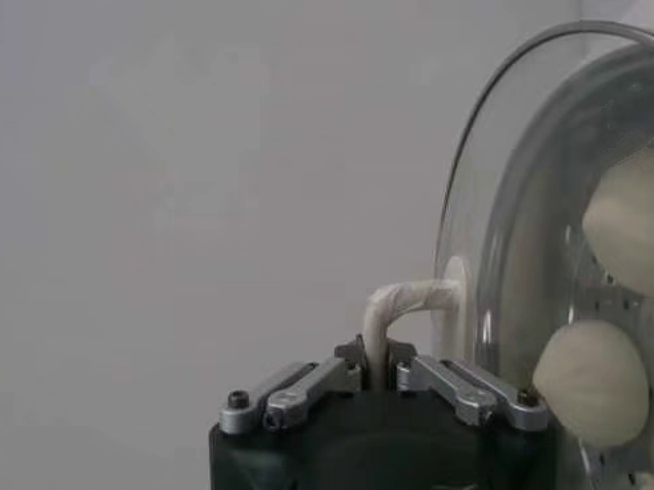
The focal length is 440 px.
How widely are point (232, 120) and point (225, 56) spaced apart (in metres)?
0.081

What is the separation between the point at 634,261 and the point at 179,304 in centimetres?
43.1

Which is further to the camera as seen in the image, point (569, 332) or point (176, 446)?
point (176, 446)

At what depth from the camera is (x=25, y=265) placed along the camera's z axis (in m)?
0.496

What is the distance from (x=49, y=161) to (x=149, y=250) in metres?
0.152

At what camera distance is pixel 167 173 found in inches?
19.95

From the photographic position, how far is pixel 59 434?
481mm

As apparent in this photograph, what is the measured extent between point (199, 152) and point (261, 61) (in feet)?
0.471

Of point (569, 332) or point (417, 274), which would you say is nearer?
point (569, 332)

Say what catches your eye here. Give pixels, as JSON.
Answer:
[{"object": "round glass lid", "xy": [485, 252]}]

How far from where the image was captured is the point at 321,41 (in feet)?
1.871

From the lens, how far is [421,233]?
548 millimetres

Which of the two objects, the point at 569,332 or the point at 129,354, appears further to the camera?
the point at 129,354

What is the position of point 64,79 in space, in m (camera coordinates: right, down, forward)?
(-0.299, -0.189, 0.514)

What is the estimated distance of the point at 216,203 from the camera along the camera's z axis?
20.16 inches

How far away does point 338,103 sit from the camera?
56.2 cm

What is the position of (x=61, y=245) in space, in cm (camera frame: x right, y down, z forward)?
(-29.5, 0.1, 49.9)

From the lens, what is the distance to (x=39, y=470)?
47.7cm
